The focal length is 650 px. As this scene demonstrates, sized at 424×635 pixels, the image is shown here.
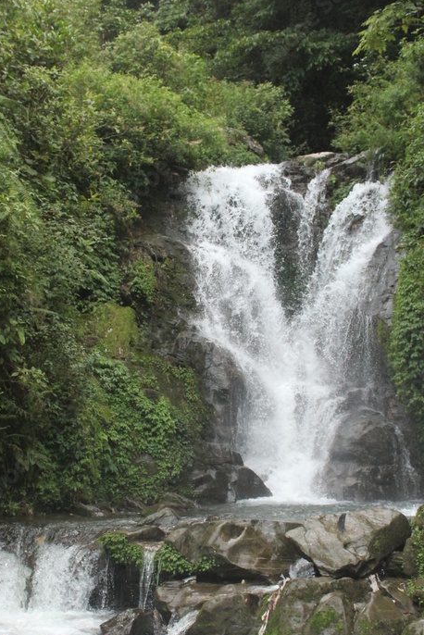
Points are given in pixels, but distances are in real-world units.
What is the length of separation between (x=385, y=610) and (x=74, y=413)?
5.59 meters

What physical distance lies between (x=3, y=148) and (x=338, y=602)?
670 centimetres

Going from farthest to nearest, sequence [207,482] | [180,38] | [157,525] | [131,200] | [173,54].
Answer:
[180,38] → [173,54] → [131,200] → [207,482] → [157,525]

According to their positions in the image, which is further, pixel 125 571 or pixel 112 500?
pixel 112 500

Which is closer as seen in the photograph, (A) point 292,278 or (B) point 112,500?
(B) point 112,500

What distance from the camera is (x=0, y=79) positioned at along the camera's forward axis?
11.1 meters

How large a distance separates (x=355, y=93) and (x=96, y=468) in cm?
1443

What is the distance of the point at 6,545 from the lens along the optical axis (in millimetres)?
7691

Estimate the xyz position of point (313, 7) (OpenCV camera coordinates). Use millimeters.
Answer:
(3488, -10617, 22878)

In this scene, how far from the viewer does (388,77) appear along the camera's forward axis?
63.5ft

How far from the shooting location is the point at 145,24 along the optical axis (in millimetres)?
19678

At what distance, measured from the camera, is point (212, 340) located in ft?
43.6

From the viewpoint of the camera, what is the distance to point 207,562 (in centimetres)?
719

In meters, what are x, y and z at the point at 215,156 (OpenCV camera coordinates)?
(0.08, -4.08, 16.73)

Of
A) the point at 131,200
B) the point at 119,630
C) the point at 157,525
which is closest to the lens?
the point at 119,630

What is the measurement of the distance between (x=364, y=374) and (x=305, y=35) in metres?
13.9

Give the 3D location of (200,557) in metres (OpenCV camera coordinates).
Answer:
(-0.13, 2.76, 7.27)

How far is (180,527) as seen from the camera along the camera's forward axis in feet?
26.1

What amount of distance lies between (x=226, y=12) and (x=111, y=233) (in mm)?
15410

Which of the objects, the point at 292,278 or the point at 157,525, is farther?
the point at 292,278

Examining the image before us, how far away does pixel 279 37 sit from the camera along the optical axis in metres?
22.2

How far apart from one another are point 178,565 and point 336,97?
18.4 metres

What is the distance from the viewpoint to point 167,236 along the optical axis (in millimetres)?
14743
